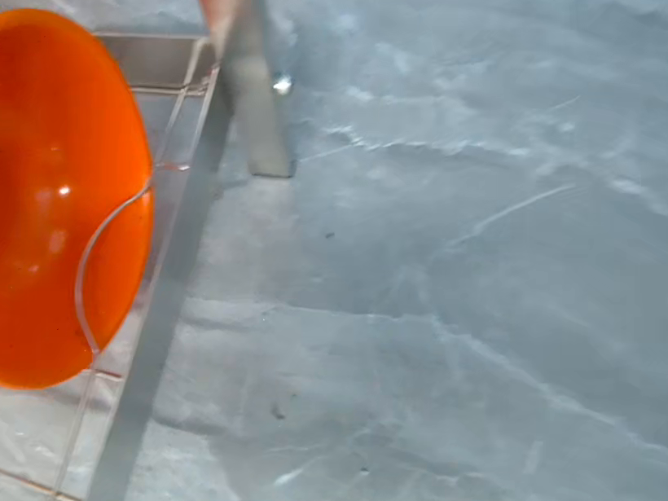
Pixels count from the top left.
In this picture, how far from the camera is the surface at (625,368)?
Around 0.225 metres.

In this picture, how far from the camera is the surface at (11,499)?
Around 0.202 metres.

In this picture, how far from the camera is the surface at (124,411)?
Around 0.209 metres.

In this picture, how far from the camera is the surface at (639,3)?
Around 0.294 metres.

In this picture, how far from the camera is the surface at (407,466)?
Around 0.210 metres.

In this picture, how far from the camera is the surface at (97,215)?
Around 0.207 metres.

